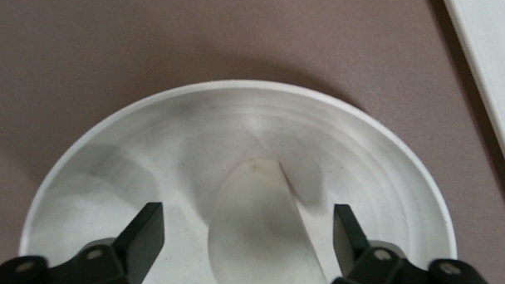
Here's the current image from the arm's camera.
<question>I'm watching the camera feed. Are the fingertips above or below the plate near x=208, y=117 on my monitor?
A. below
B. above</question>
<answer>A. below</answer>
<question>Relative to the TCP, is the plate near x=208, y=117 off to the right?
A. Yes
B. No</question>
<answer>B. No</answer>
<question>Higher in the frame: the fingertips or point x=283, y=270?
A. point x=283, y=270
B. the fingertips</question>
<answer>B. the fingertips</answer>
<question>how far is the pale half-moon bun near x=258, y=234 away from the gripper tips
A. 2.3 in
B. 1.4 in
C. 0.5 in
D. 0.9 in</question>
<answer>B. 1.4 in</answer>
